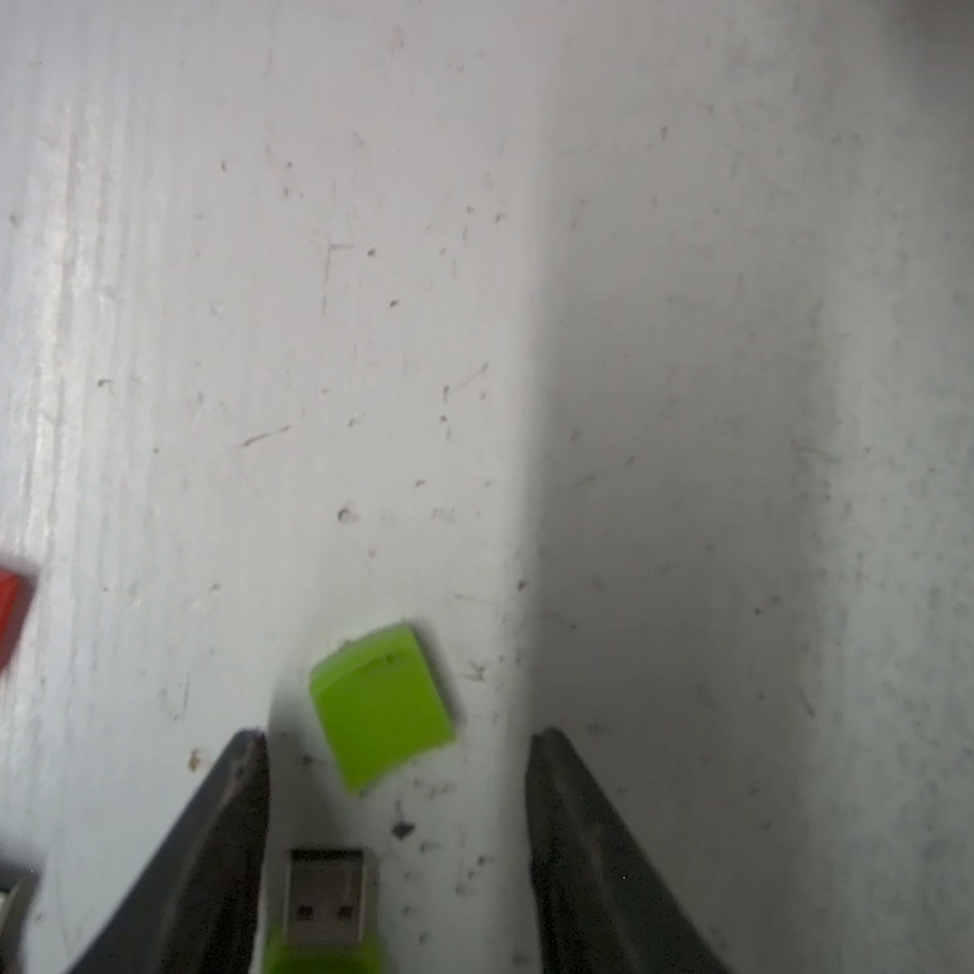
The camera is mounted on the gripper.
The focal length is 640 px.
**How far is the uncapped lime-green plastic usb drive seen at <329, 907> from the end effector fingertips?
[A] 1.0 inches
[B] 1.6 inches**
A

